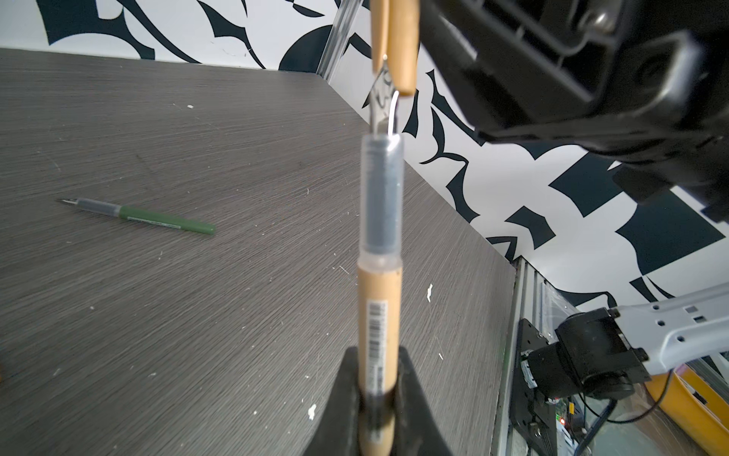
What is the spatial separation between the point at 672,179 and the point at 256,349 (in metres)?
0.325

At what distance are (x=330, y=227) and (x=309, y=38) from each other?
526 millimetres

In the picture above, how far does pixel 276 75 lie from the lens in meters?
0.586

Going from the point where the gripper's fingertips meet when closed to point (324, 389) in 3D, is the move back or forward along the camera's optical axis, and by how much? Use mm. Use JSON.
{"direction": "forward", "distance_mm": 156}

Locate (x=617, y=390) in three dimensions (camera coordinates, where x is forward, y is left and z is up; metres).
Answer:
(0.303, -0.290, -0.193)

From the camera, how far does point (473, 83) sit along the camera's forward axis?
4.11 inches

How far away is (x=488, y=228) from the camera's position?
67.9 cm

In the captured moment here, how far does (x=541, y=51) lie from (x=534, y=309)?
585 mm

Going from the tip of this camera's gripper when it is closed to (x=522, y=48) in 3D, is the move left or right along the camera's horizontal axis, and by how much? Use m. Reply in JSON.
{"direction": "right", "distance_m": 0.045}

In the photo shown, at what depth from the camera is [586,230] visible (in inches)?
22.41

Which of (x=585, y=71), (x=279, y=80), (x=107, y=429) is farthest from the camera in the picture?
(x=279, y=80)

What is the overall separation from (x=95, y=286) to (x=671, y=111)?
1.157ft

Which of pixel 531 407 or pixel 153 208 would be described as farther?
pixel 531 407

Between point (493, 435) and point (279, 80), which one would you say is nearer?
point (493, 435)

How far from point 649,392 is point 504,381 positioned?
465 mm

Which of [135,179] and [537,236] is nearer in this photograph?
[135,179]

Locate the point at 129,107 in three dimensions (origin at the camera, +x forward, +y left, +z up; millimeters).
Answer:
(332, 320, 134)

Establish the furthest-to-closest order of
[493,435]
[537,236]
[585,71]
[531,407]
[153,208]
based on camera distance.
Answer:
1. [537,236]
2. [531,407]
3. [493,435]
4. [153,208]
5. [585,71]

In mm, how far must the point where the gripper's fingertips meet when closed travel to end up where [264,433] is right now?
186

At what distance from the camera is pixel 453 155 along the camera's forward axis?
2.166ft

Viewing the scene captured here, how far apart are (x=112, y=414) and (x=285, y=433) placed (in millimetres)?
121

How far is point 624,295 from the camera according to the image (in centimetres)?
57.2

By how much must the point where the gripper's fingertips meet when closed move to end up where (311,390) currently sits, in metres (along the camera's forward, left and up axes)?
(0.150, 0.060, -0.105)

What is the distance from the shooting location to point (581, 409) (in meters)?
0.413

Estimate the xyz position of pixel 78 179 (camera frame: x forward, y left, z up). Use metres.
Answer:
(0.251, 0.292, 0.035)

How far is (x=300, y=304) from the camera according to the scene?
0.290 metres

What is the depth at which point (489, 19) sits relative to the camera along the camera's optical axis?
3.00 inches
